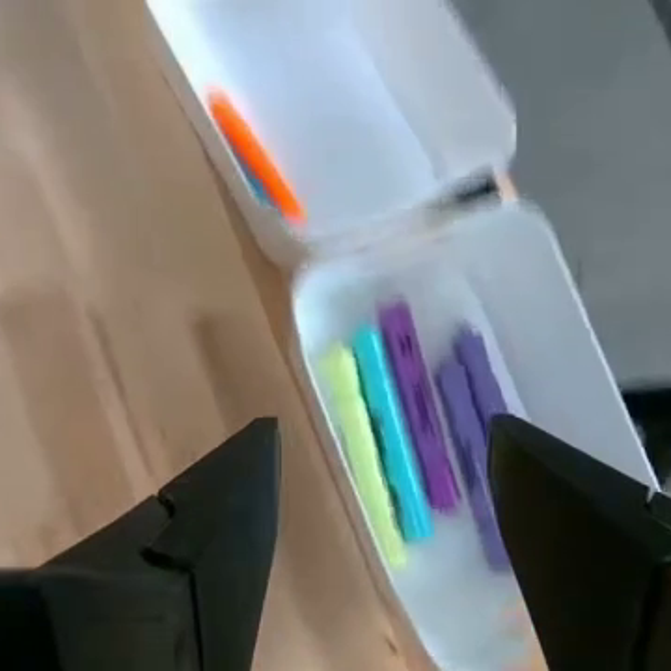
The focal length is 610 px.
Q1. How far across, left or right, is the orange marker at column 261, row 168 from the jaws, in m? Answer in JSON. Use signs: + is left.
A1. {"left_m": 0.050}

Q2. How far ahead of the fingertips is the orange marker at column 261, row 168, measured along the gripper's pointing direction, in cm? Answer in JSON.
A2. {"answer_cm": 26.3}

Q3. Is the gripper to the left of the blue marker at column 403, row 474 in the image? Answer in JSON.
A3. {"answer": true}

